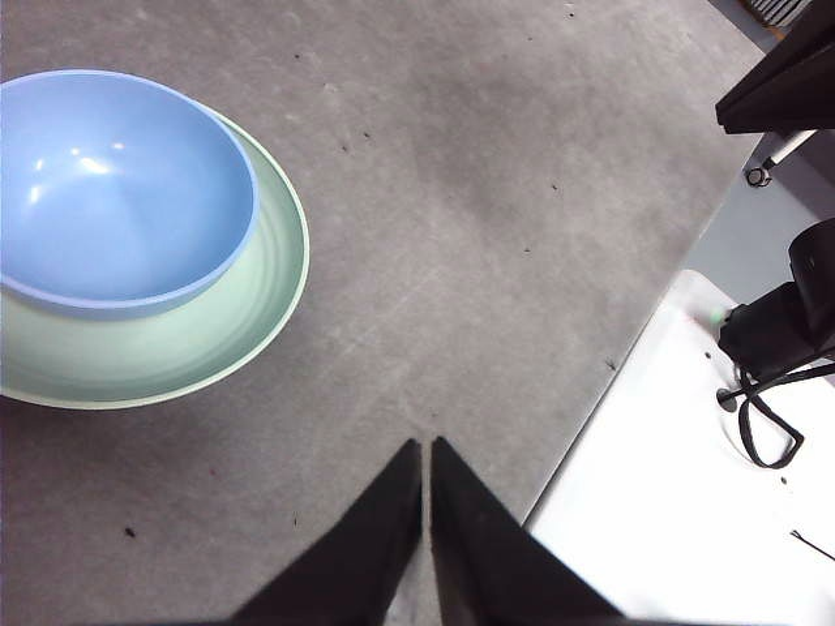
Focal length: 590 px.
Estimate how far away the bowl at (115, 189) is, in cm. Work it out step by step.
True size ≈ 12.0 cm
Edges: (129, 74), (129, 317)
Size in the image = 317 - 74 = 243 px
Depth = focal length × true size / size in the image = 590 × 12.0 / 243 = 29.1 cm
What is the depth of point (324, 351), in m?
0.349
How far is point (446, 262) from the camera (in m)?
0.416
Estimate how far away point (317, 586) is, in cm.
7.3
